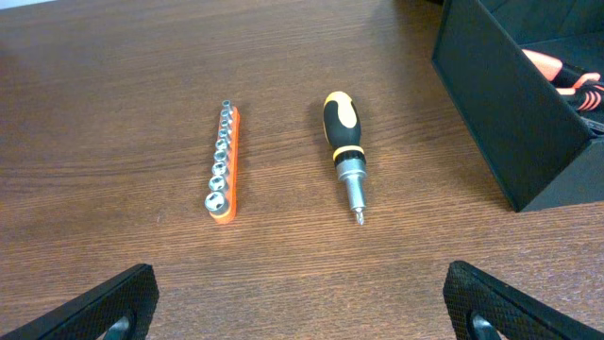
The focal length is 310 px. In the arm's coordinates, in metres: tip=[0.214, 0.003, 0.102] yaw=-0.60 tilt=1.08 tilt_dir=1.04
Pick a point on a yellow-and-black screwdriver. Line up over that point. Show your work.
Yellow-and-black screwdriver: pixel (341, 117)
Where the gripper would land: (324, 333)
Offset right in the image ≈ 0.020 m
Offset up in the image ≈ 0.151 m
Image right, in the arm's axes = (cos(yaw), sin(yaw)) = (cos(-0.60), sin(-0.60)) = (0.825, -0.565)
Image up, in the arm's axes = (-sin(yaw), cos(yaw)) = (0.565, 0.825)
Move = offset right × image right + offset up × image up = 0.020 × (0.825, -0.565) + 0.151 × (0.565, 0.825) = (0.102, 0.113) m
Goal = tip + move = (0.214, 0.003) + (0.102, 0.113) = (0.316, 0.116) m
Length of the move = √(0.102² + 0.113²) = 0.152 m
Lined up before the move (within 0.02 m)? 0.152 ≥ 0.02, so no
